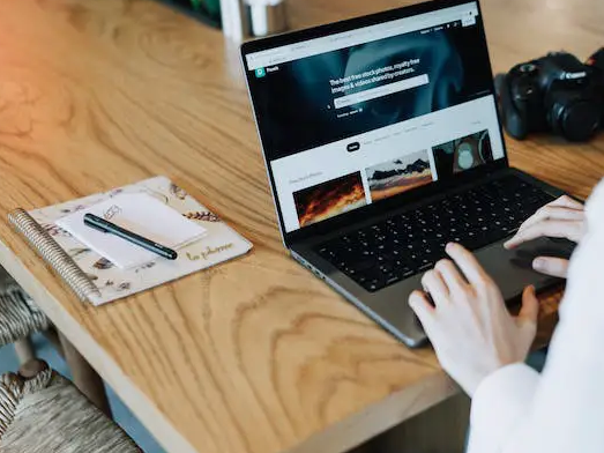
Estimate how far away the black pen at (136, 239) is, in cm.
108.1
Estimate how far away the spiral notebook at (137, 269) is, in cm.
106.3
